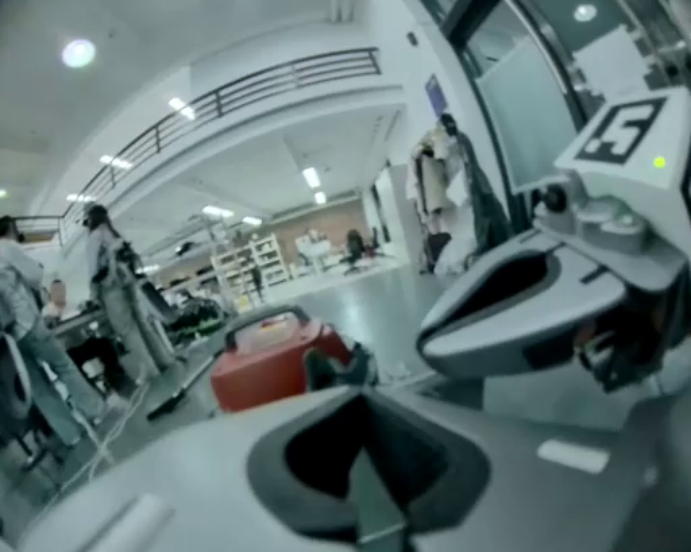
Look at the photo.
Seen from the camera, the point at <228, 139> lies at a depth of 2.50 m.
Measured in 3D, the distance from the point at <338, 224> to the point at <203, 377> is 7.02 m.
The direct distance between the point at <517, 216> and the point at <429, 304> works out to 1.44 m.
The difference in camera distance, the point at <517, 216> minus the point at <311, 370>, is 1.40 m.
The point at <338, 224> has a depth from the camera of 7.62 m.
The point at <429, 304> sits 1.29 m from the camera.
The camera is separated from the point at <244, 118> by 2.33 m.
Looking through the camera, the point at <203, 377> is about 1.17 m away.
